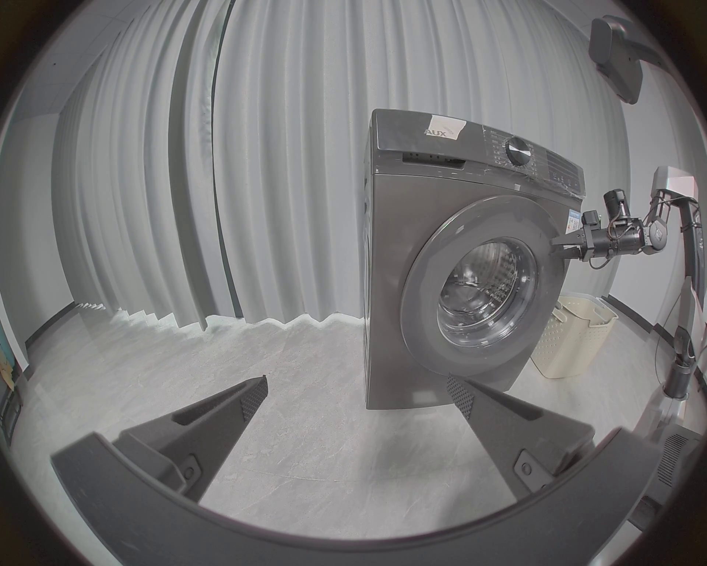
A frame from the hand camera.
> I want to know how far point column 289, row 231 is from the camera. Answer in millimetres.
924
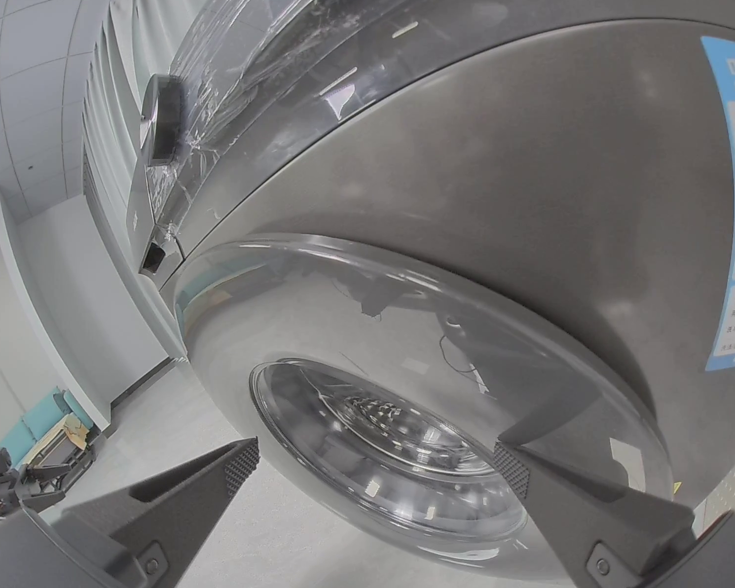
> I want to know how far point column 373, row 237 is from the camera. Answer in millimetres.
80
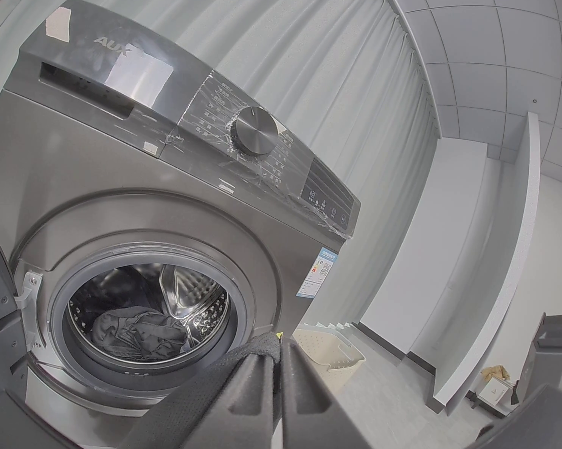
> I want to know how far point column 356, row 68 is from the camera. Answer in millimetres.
1024
